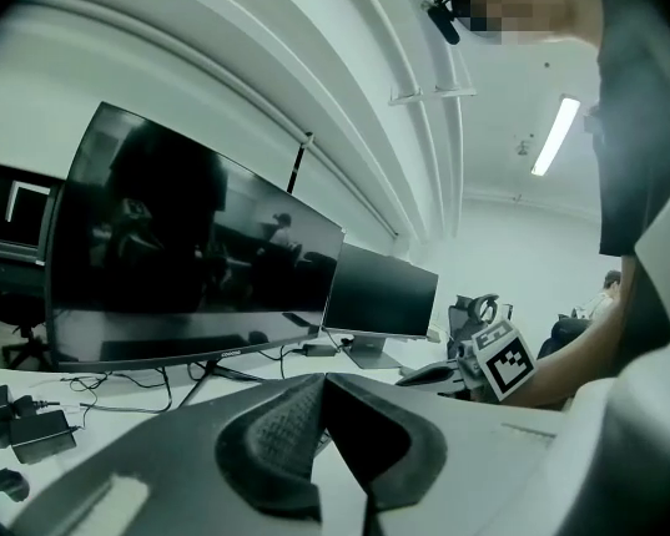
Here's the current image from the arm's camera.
So how far away from us is point column 356, row 180 in this picture?
1.332 metres

Point column 464, row 155 — depth?
2.058 metres

Please report the distance between the lens and point column 417, row 343.
1.167 metres

Camera distance of point column 434, row 370?
0.256 metres

Work out how far point column 374, row 111 is from the camera's viewpoint.
0.905 metres

